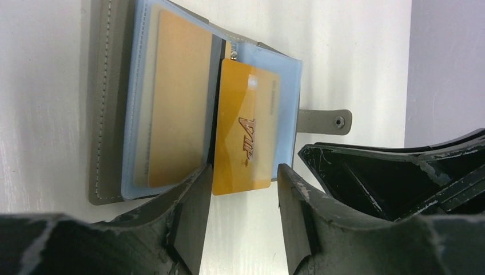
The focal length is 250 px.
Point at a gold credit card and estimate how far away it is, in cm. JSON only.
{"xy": [250, 84], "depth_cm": 16.6}
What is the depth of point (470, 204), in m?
0.131
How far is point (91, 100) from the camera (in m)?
0.111
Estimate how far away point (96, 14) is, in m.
0.110
